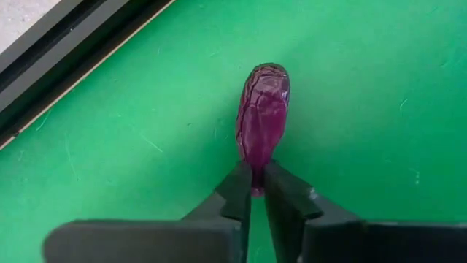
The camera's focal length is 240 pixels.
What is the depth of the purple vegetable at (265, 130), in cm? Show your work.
Physical size ≈ 2.0 cm
Endpoints: (237, 125), (282, 133)
Size in the image = √((282 - 237)² + (133 - 125)²) = 46 px
Distance = focal length · physical size / size in the image = 240 · 2.0 / 46 = 10.4 cm
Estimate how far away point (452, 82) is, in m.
0.11
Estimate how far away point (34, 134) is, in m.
0.12
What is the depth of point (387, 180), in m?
0.11
